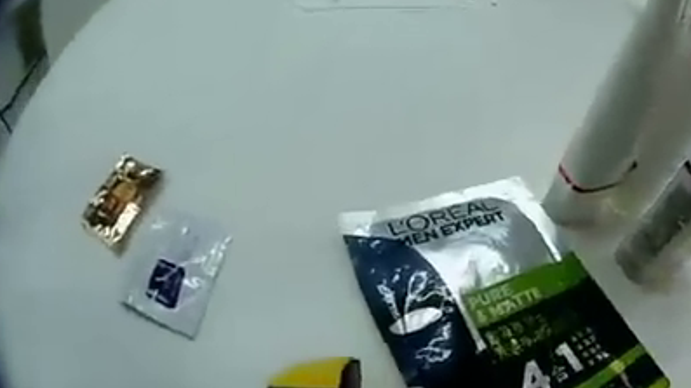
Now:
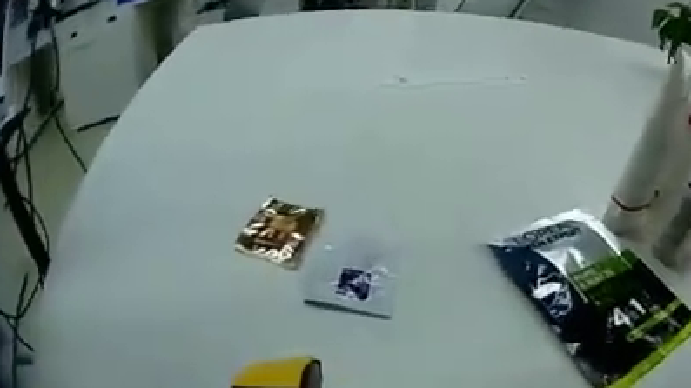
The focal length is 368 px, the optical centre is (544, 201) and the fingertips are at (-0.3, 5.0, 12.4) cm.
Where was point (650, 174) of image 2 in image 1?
[623, 136]
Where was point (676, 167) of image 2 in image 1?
[667, 130]
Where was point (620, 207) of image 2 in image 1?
[569, 186]
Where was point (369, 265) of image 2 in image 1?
[186, 257]
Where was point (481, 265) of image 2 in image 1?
[333, 267]
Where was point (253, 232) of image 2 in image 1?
[99, 201]
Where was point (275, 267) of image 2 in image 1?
[107, 251]
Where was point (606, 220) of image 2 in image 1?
[548, 201]
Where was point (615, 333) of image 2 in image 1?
out of view
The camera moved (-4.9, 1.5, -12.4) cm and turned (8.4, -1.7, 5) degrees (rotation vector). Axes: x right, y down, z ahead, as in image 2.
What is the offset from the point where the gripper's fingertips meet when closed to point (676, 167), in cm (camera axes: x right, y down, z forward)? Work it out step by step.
Same point in image 1: (667, 130)
Lens distortion: small
Without the rotation = (667, 130) rotated by (-8.4, 1.7, -5) degrees = (672, 174)
Parallax in y = 174 − 167 = 7 px, too small to triangulate
Depth ≈ 33.2 cm
Right of the camera ≈ 12.4 cm
Down from the camera ≈ -3.2 cm
Offset = (right, down, depth) − fingertips = (12.4, -3.2, 33.2) − (-0.3, 5.0, 12.4) = (12.7, -8.2, 20.8) cm
Would the fingertips close on that exact spot? no
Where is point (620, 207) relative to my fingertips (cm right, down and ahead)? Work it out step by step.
Same point in image 1: (569, 186)
Lens distortion: small
Without the rotation = (569, 186) rotated by (-8.4, 1.7, -5) degrees = (581, 237)
Parallax in x = 581 − 620 = -39 px
Pixels from centre = 581 − 544 = 37 px
Depth = (focal length × move right − pixels from centre × move ahead) / parallax = (368 × (-4.9) − 37 × (-12.4)) / (-39) = (-1803.2 − (-458.8)) / (-39) = -1344.4 / (-39) = 34.5 cm
Right of the camera = (x − centre x) × depth / focal length = (620 − 544) × 34.5 / 368 = 7.1 cm
Down from the camera = (y − centre y) × depth / focal length = (207 − 201) × 34.5 / 368 = 0.6 cm
Offset = (right, down, depth) − fingertips = (7.1, 0.6, 34.5) − (-0.3, 5.0, 12.4) = (7.4, -4.4, 22.1) cm
Would the fingertips close on that exact spot? no
